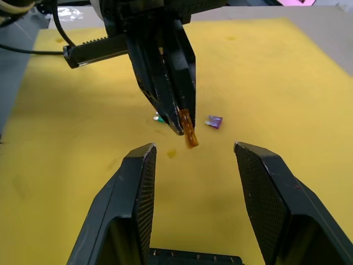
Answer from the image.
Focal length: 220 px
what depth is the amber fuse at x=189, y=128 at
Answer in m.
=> approximately 0.113 metres
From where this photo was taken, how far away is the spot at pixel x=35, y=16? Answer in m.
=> approximately 0.412 metres
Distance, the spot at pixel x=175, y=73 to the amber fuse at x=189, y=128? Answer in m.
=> approximately 0.032 metres
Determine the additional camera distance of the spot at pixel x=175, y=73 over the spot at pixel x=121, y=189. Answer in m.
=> approximately 0.054 metres
